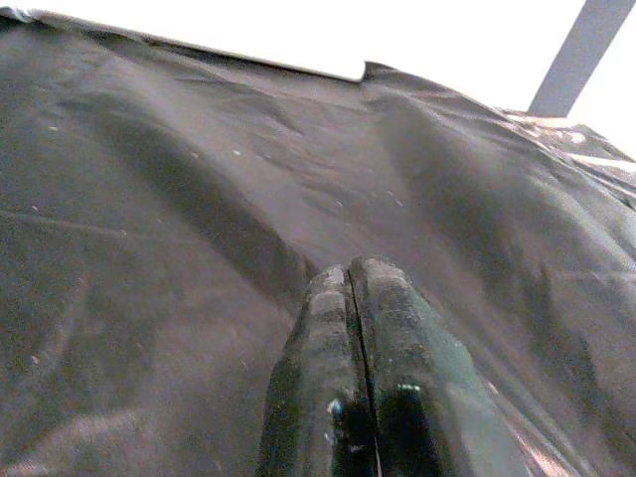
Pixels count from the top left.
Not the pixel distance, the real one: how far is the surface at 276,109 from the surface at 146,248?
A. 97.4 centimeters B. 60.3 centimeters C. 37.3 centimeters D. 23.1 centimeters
D

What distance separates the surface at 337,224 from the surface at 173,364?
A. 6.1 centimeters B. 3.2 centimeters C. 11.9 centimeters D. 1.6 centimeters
C

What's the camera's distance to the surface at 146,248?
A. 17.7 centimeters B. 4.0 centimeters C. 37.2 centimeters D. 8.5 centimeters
A

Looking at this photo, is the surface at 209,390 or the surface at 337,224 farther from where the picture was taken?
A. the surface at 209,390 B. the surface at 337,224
B

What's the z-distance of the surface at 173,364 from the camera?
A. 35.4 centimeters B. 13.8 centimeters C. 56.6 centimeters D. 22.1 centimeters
B

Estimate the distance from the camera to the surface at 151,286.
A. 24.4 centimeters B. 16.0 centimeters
B

